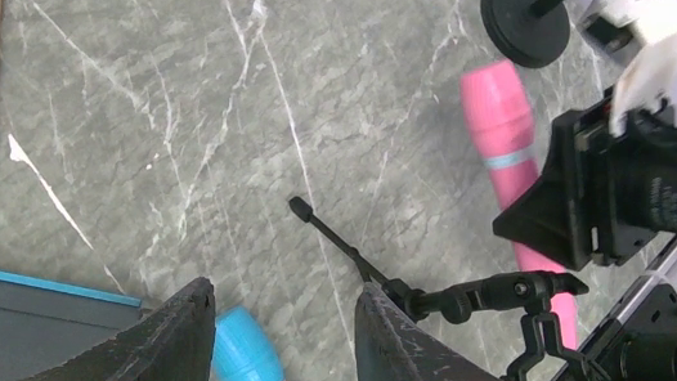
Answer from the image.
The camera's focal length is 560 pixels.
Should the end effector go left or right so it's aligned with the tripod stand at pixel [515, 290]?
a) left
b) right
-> b)
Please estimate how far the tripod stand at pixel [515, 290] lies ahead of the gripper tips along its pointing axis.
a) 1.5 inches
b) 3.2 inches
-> b)
